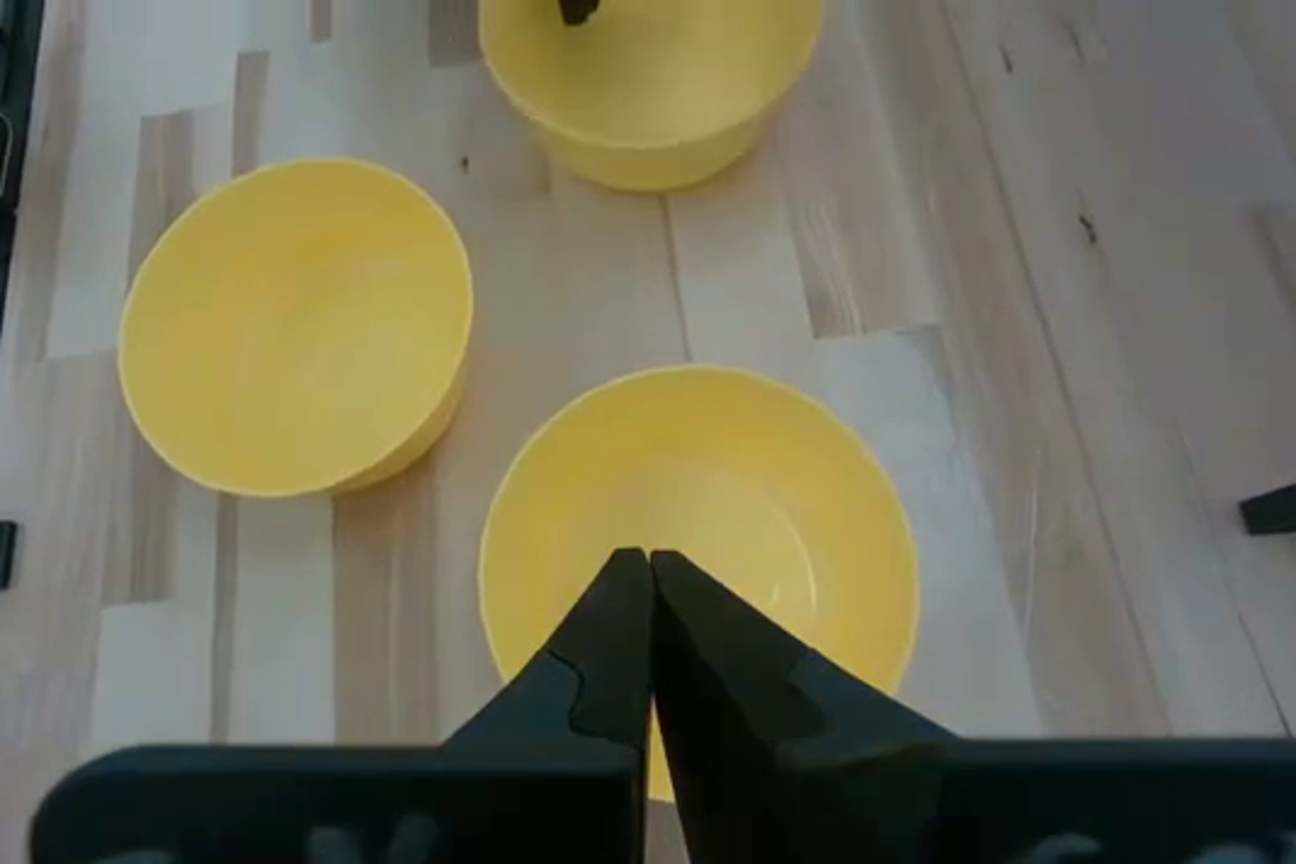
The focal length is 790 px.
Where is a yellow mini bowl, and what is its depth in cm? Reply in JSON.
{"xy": [695, 462], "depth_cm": 26.5}
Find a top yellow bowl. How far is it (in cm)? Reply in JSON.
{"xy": [646, 88], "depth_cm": 31.4}
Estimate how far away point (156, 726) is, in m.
0.27
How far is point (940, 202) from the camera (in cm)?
28.9
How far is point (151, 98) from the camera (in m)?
0.35
